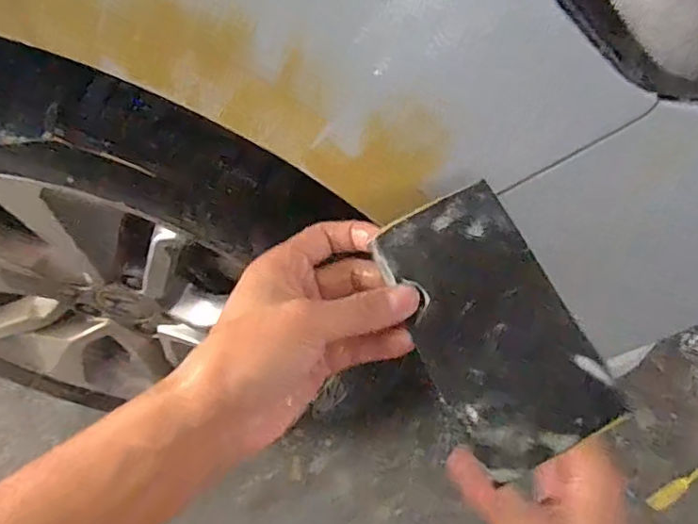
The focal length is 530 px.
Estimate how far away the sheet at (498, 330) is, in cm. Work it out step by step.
Opposite edges: (420, 207), (564, 452)
True size ≈ 14.2 cm
Apparent size = √((564 - 420)² + (452 - 207)²) = 284 px
Distance from the camera = focal length · true size / apparent size = 530 · 14.2 / 284 = 26.5 cm
